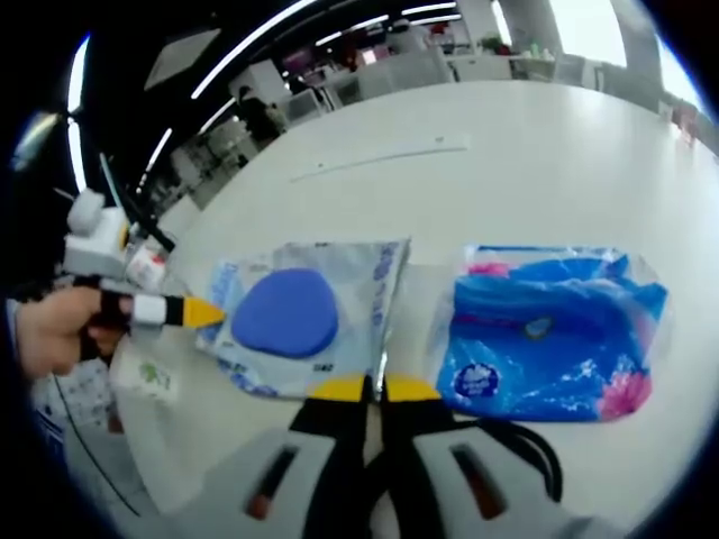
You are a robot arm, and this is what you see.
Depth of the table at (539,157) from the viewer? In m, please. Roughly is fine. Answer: Approximately 0.19 metres.
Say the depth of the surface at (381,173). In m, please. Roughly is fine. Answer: 0.27 metres or so.
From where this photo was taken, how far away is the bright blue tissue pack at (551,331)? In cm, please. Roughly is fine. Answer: I'd estimate 9 centimetres.
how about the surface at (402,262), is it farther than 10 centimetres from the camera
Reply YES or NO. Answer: YES
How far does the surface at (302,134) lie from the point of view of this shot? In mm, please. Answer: Depth: 679 millimetres.
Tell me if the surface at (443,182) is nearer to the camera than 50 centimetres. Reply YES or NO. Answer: YES
